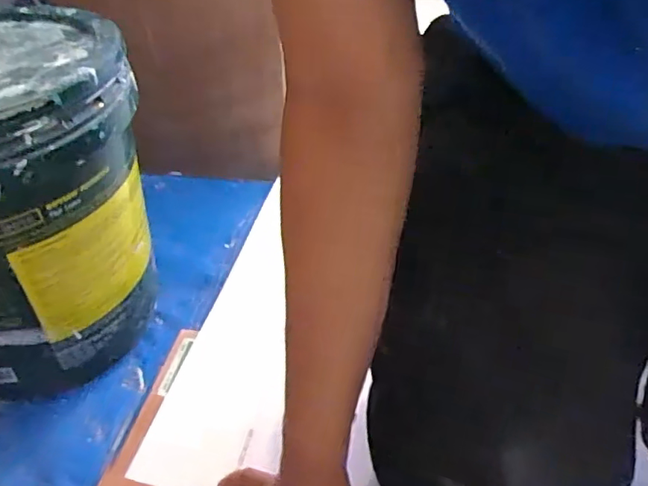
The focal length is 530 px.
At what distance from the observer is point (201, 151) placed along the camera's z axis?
2.569 feet

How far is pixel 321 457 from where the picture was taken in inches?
13.74

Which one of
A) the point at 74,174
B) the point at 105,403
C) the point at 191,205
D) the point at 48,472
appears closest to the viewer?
the point at 74,174

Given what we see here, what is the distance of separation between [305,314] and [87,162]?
23.4 cm

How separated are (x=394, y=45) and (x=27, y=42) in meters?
0.393

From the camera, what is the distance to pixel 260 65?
752mm

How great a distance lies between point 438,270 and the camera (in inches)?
14.71

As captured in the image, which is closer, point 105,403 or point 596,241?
point 596,241

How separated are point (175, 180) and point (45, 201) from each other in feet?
1.287

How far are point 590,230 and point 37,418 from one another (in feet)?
1.752

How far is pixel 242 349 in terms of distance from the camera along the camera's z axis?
59.4cm

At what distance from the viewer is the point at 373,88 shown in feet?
0.973

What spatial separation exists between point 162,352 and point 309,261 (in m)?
0.345

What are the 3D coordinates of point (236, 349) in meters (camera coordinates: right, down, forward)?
(-0.100, 0.119, 0.592)

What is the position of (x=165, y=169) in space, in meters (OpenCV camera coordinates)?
(-0.240, -0.111, 0.772)

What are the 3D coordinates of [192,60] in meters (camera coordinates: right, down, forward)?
(-0.193, -0.266, 0.745)

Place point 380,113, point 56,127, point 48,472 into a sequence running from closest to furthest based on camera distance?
point 380,113 < point 56,127 < point 48,472

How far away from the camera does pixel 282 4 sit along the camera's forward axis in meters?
0.281

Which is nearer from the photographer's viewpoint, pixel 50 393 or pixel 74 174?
pixel 74 174

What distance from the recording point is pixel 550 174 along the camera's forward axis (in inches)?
13.44

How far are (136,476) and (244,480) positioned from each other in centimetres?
11.1

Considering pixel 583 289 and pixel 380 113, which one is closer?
pixel 380 113

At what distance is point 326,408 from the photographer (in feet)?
1.128
